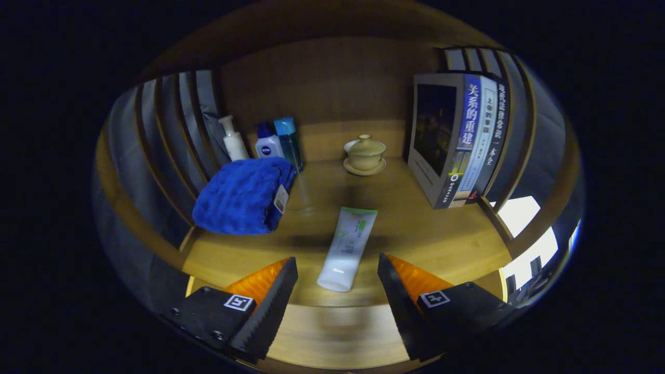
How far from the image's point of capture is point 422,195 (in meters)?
0.294

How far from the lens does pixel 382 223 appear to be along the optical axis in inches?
9.93

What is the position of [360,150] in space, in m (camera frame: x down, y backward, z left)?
(-0.097, -0.318, -0.044)

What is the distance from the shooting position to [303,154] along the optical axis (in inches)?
16.31

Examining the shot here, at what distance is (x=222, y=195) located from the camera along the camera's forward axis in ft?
0.798

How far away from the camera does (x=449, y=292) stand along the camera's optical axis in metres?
0.063

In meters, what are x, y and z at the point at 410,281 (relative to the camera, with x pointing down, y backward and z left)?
(0.068, -0.094, -0.049)

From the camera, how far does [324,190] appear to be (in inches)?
12.99

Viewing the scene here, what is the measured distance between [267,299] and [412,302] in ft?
0.274

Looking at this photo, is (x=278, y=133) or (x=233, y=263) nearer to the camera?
(x=233, y=263)

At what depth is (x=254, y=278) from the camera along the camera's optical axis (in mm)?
100

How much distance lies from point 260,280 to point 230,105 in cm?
43.5

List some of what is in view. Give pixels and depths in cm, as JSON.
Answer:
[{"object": "countertop", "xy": [415, 234], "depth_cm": 22.7}, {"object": "tube", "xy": [347, 248], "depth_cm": 21.2}]

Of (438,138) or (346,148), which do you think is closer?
(438,138)

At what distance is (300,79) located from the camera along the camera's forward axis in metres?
0.281

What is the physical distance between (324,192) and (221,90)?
399 millimetres

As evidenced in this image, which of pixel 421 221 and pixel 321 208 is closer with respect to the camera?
pixel 421 221

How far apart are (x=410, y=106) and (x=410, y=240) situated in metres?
0.336
